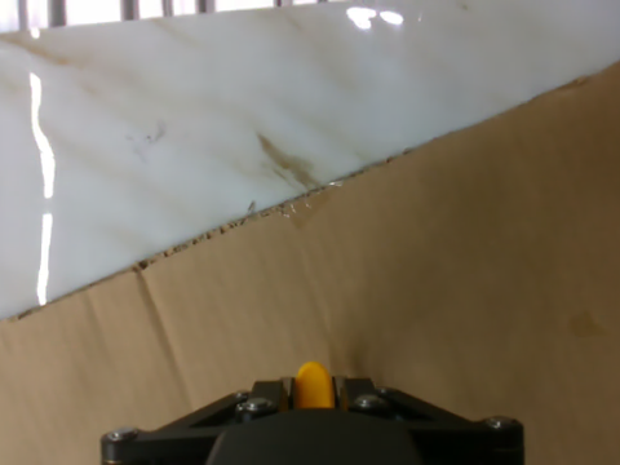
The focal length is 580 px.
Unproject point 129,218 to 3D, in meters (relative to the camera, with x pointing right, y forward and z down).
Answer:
(-0.092, 0.300, -0.007)

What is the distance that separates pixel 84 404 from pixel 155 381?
4.0cm

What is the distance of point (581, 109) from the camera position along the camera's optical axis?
264mm

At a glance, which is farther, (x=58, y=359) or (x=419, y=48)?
(x=58, y=359)

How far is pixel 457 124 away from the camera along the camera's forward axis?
0.906 ft

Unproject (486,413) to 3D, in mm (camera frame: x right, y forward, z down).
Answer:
(83, 273, 85)

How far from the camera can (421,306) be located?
10.89 inches

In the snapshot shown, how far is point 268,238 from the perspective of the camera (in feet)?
0.944

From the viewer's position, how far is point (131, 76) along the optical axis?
0.298 meters

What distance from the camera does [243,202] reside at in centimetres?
29.2

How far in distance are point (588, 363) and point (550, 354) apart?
1.7 cm

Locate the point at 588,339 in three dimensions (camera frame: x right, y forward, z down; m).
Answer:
(0.127, 0.266, 0.049)

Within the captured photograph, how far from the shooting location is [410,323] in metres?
0.278

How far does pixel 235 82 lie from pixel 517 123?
0.450ft

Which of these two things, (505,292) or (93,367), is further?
(93,367)

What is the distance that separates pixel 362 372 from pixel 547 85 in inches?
6.32

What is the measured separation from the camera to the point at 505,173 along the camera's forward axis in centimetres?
27.0

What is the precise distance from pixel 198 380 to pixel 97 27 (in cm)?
18.5

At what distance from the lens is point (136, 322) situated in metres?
0.298

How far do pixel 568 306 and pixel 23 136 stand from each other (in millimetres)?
283

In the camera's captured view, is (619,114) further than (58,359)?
No
